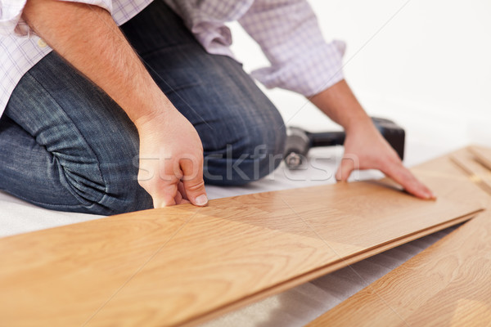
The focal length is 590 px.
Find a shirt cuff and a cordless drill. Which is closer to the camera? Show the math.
Shirt cuff: at (307, 70), depth ≈ 88.8 cm
Cordless drill: at (335, 139), depth ≈ 105.8 cm
Depths: 88.8 < 105.8
Closer to the camera: shirt cuff
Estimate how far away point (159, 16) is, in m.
0.845
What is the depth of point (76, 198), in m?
0.694
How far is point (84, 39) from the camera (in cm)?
60.0
